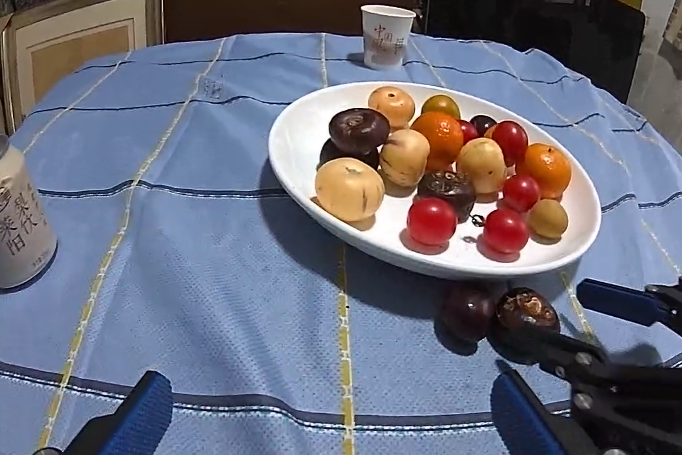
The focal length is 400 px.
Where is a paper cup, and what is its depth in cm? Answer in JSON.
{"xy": [385, 24], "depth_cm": 44.1}
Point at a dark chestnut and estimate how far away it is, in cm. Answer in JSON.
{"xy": [356, 130], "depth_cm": 26.0}
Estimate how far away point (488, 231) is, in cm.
23.6
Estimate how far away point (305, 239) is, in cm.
25.8
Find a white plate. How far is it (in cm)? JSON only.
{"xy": [298, 136], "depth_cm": 29.9}
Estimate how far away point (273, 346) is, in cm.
20.1
